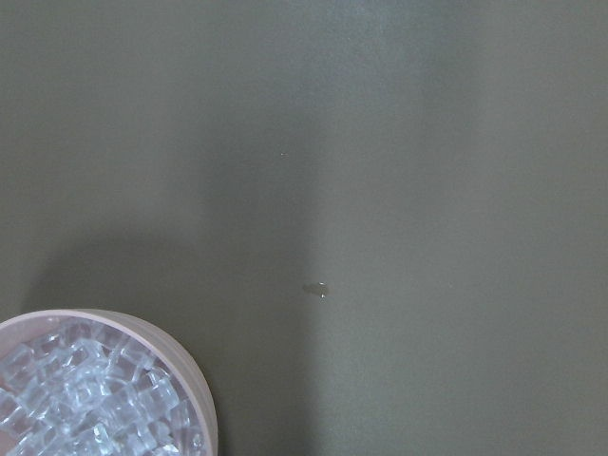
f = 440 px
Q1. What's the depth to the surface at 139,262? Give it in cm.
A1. 38.2 centimetres.

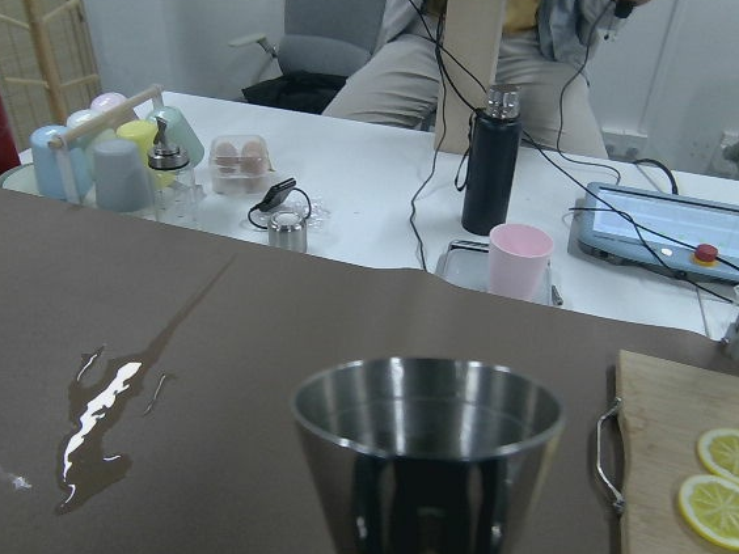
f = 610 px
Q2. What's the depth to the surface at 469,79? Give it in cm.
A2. 114.5 centimetres.

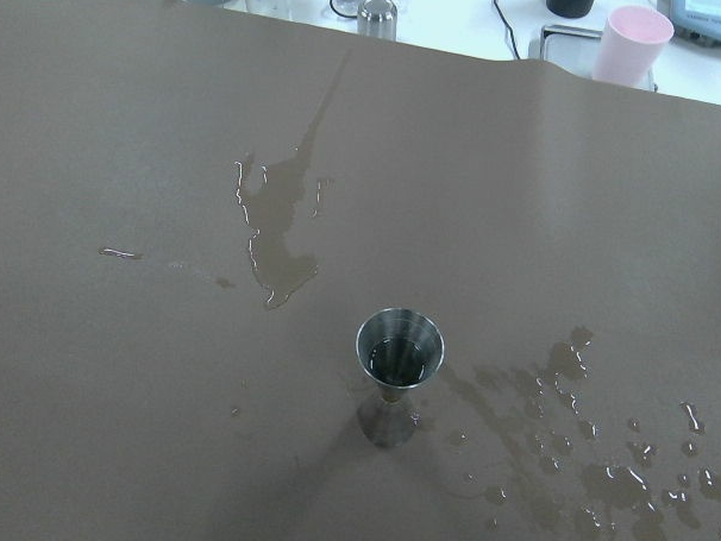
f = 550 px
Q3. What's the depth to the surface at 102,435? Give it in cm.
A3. 38.3 centimetres.

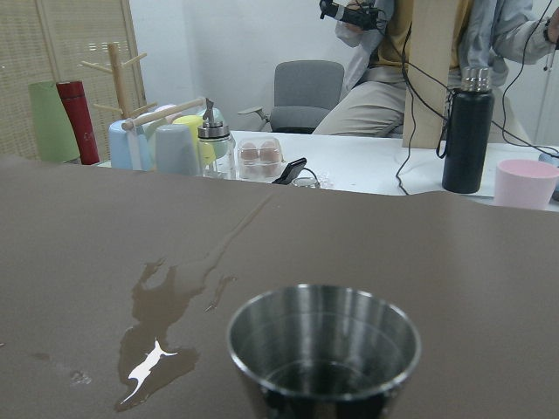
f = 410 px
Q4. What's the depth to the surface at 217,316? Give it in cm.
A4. 32.0 centimetres.

